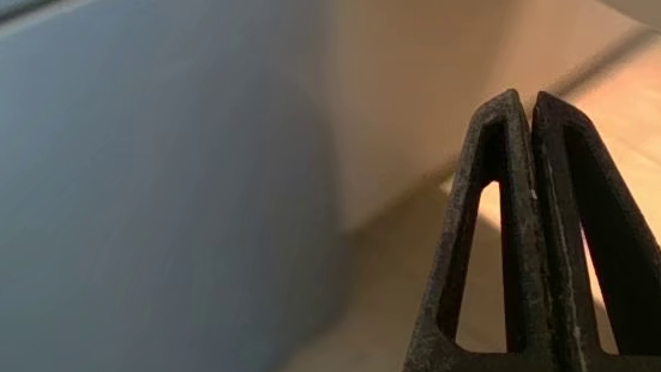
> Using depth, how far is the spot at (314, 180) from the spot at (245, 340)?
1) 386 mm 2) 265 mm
2
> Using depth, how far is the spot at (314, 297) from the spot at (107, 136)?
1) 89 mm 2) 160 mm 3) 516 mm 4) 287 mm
3
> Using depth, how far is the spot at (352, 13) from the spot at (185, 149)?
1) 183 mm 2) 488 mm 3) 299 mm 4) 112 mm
3
